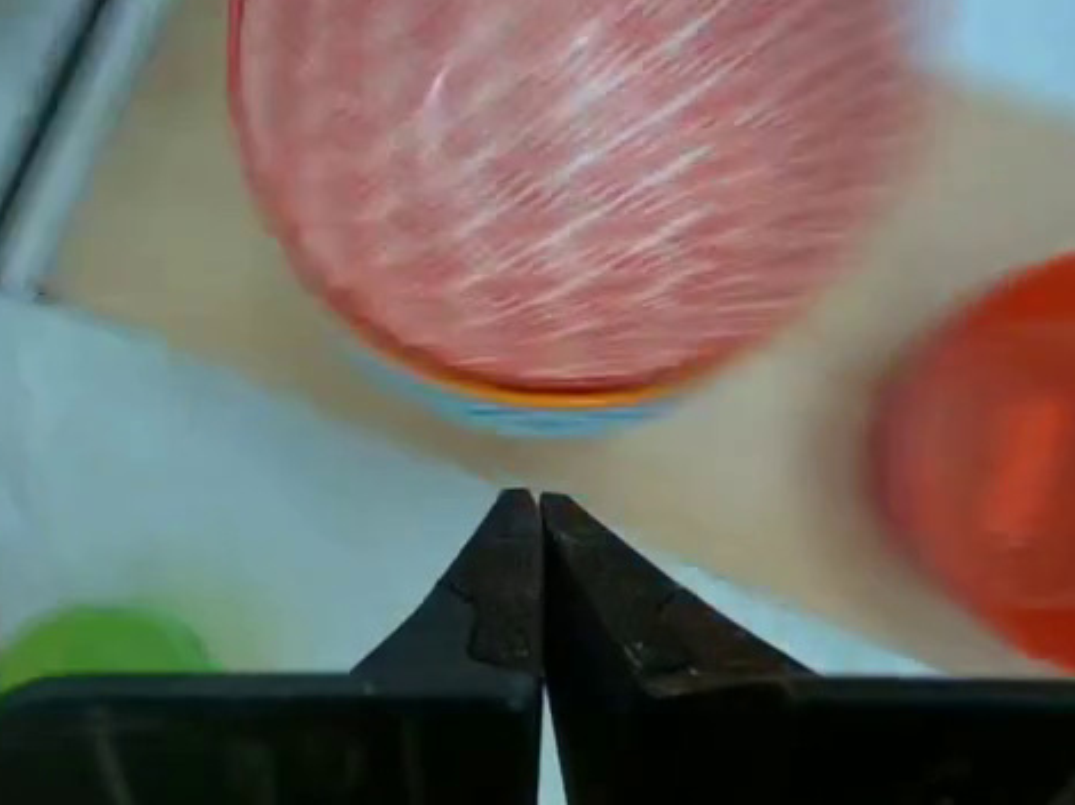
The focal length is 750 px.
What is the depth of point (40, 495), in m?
0.411
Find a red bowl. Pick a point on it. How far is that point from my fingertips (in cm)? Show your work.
Where the fingertips would meet: pixel (535, 523), depth ≈ 10.9 cm
Red bowl: pixel (1032, 472), depth ≈ 24.2 cm
Forward = object depth - fingertip depth = 24.2 - 10.9 = 13.3 cm
Right of the fingertips ≈ 17.7 cm
Down from the fingertips ≈ 0.6 cm
Total distance = √(forward² + right² + down²) = √(13.3² + 17.7² + 0.6²) = 22.1 cm
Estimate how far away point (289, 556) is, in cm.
40.6
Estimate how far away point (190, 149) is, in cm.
27.0
